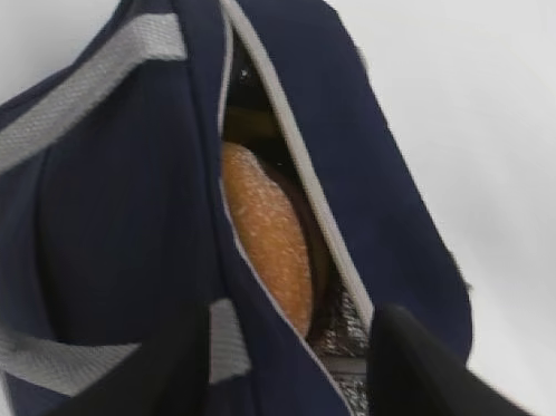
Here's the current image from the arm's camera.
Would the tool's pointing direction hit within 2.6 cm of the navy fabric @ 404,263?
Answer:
Nope
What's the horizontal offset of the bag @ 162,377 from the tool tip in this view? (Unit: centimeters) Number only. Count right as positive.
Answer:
-2
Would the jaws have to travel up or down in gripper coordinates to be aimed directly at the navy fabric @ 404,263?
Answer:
down
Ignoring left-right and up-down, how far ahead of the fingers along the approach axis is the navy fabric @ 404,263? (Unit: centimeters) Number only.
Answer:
11
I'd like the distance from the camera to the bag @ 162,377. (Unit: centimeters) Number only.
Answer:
8
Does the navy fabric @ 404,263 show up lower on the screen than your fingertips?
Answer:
Nope
